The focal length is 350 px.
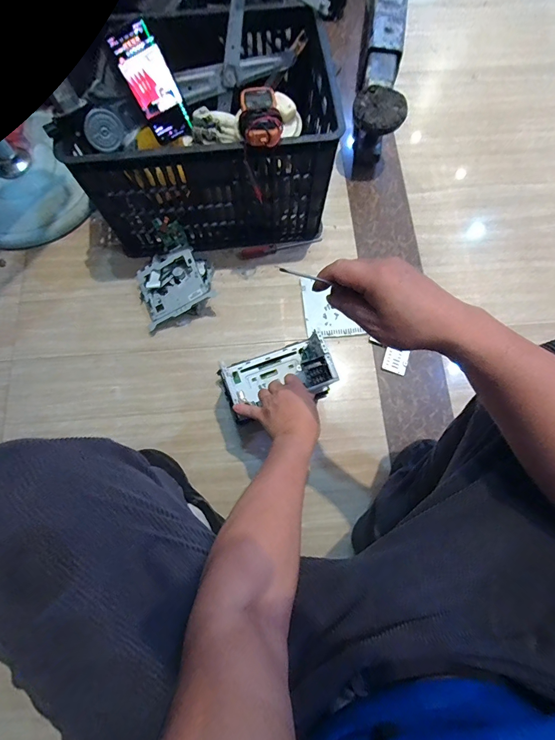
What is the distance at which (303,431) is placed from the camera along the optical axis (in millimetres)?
472

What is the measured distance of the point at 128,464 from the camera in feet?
1.110

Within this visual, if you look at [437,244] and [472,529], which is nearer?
[472,529]

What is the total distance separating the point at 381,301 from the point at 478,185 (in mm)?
884

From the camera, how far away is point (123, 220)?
0.750 meters

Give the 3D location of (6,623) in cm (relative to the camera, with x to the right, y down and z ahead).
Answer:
(-18.9, 17.6, 24.6)

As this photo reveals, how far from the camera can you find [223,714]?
0.195 meters

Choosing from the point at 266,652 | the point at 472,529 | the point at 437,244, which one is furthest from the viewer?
the point at 437,244

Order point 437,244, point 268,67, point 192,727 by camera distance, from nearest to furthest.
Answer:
1. point 192,727
2. point 268,67
3. point 437,244

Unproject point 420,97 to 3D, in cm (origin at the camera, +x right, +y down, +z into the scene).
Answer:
(41.9, -79.6, 103.3)

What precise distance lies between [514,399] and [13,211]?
111.4cm

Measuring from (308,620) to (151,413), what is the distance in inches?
21.22

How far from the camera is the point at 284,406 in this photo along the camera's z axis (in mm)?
508

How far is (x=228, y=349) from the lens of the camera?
80.3cm

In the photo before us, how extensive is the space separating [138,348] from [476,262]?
33.08 inches

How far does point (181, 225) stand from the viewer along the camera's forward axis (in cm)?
78.7

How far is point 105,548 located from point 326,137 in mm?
664

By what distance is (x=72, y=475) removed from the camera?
288mm

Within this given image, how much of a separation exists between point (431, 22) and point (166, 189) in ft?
3.549

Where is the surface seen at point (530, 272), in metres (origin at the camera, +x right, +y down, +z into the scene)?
(0.619, -0.238, 0.865)

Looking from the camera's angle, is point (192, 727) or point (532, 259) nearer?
point (192, 727)

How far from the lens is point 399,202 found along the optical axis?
0.911 meters

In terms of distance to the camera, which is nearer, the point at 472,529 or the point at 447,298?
the point at 447,298
